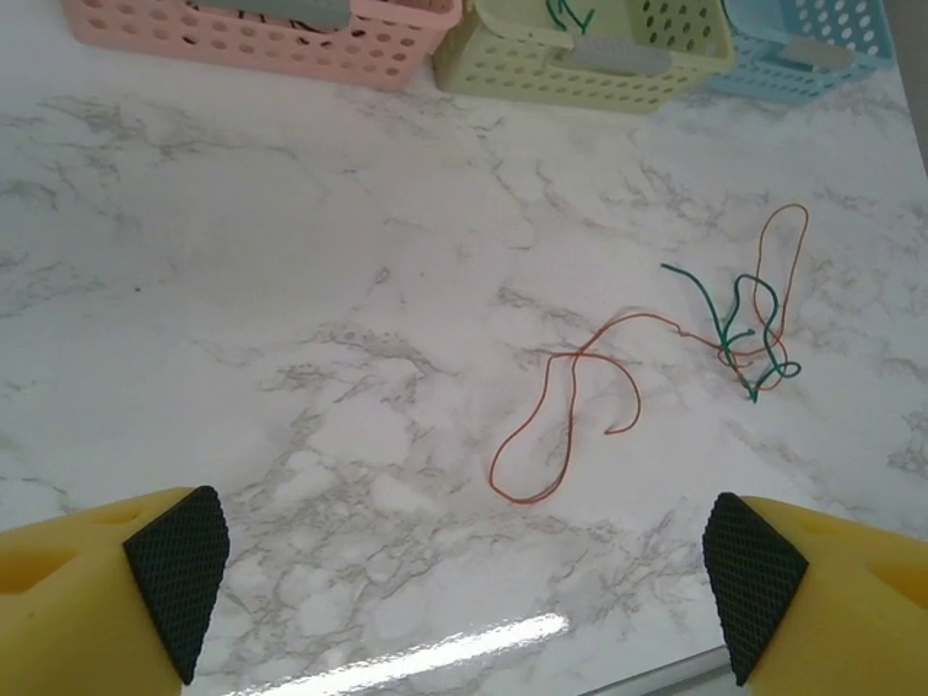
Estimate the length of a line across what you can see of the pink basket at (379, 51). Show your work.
Actual size ~ 19.6 cm
Edges: (89, 44), (438, 44)
Size in pixels = 438 - 89 = 349 px
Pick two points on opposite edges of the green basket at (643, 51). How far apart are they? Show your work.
Actual size ~ 21.4 cm
Edges: (435, 56), (734, 56)
Size in pixels = 734 - 435 = 299 px
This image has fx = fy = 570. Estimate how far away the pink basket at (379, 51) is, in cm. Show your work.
Distance from the camera = focal length * actual size / size in pixels = 570 * 19.6 / 349 = 32.0 cm
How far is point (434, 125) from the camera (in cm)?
39.2
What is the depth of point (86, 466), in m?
0.28
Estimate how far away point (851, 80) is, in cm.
51.2
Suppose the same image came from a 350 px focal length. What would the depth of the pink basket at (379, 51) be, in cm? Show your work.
Distance from the camera = focal length * actual size / size in pixels = 350 * 19.6 / 349 = 19.7 cm
